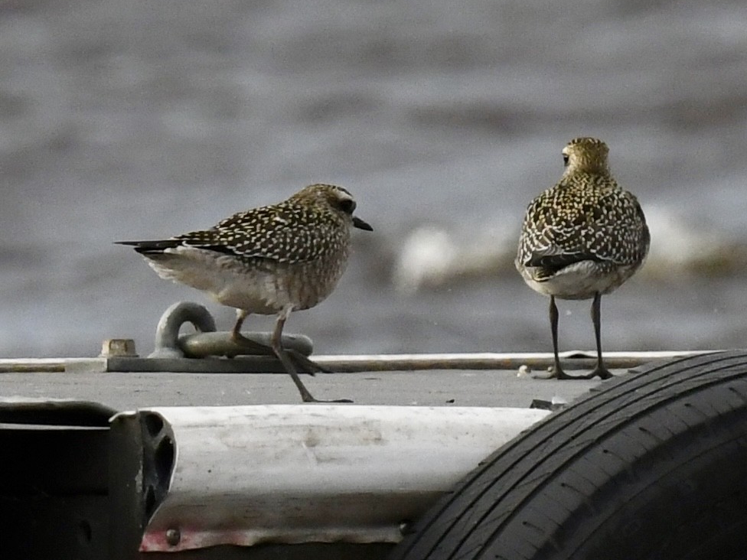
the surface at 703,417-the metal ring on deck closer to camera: the surface at 703,417
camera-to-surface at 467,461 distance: 132 centimeters
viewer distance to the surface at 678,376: 134 centimeters
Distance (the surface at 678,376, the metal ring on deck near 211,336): 92 centimeters
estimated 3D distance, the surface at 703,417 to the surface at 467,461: 13 centimeters
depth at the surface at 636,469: 130 centimeters
